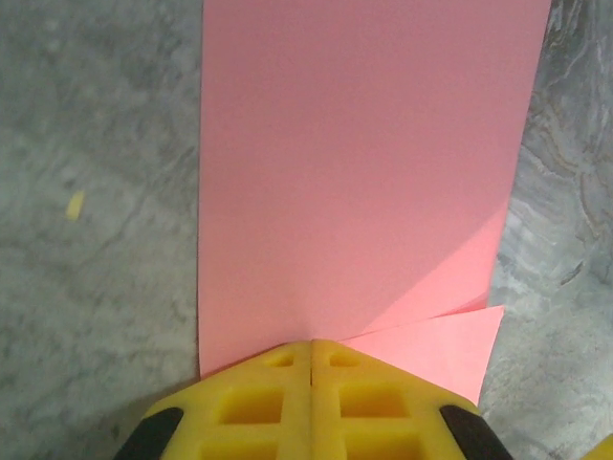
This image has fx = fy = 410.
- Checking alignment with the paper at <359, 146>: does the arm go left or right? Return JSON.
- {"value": "right"}
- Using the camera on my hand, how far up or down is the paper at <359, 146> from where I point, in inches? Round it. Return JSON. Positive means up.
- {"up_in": 2}
